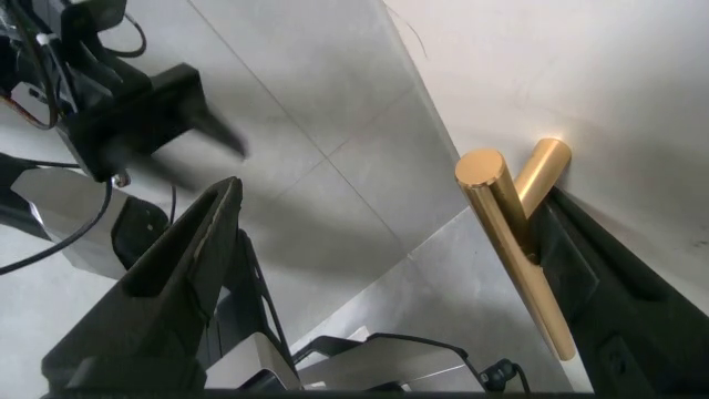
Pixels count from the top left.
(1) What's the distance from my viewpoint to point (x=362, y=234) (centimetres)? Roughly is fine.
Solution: 81
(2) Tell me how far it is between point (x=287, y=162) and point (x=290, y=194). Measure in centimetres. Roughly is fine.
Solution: 7
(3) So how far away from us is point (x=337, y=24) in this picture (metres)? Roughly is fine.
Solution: 0.53
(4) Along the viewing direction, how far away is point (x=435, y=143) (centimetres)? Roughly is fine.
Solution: 72
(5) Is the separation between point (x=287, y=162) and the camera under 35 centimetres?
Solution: nope
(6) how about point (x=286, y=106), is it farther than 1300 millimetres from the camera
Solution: nope
